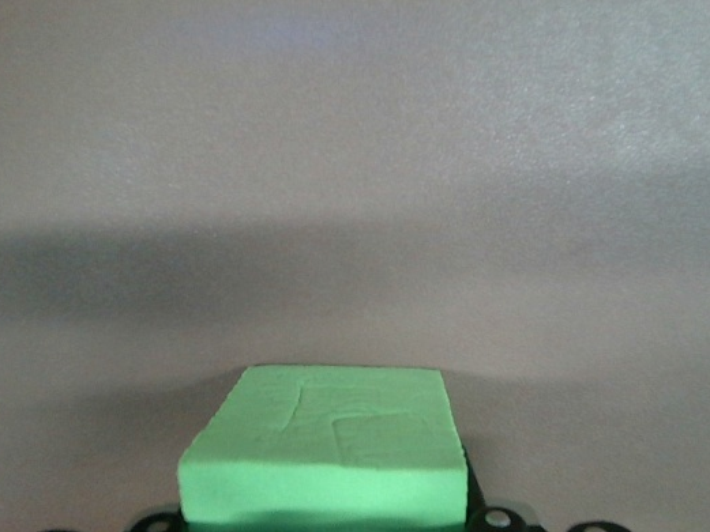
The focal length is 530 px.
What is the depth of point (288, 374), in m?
0.154
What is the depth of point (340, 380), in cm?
15.0
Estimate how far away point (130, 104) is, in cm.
15.3
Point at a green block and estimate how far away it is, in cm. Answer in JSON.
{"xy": [322, 482], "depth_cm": 10.4}
